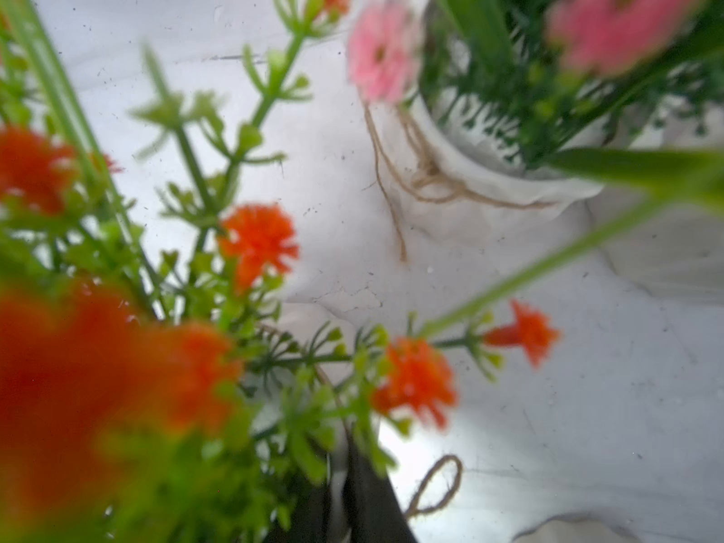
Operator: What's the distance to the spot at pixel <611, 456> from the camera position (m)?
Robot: 0.164 m
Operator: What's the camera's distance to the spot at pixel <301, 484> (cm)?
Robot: 6.8 cm
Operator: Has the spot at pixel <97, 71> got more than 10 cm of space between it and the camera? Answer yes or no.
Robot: yes
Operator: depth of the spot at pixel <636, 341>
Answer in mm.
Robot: 166 mm
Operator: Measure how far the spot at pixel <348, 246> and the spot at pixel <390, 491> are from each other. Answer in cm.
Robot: 12.5 cm
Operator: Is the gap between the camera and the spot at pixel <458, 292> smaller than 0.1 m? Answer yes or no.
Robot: no
